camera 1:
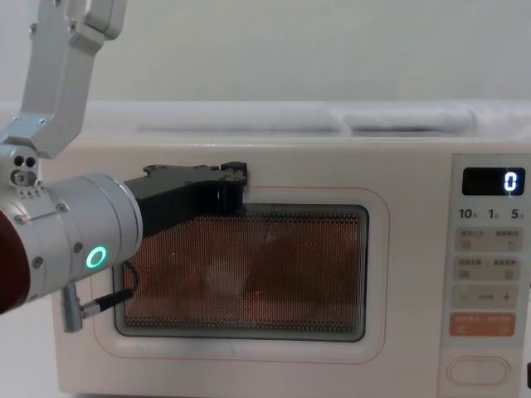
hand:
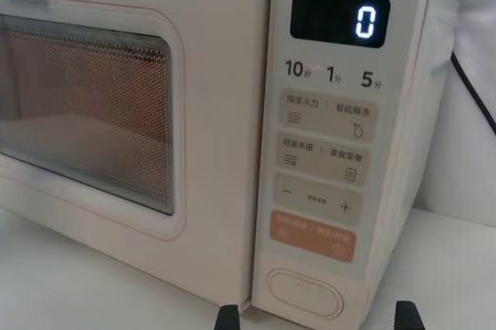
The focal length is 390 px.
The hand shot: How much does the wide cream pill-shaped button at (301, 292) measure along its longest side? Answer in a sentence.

The physical length of the wide cream pill-shaped button at (301, 292) comes to roughly 57 millimetres.

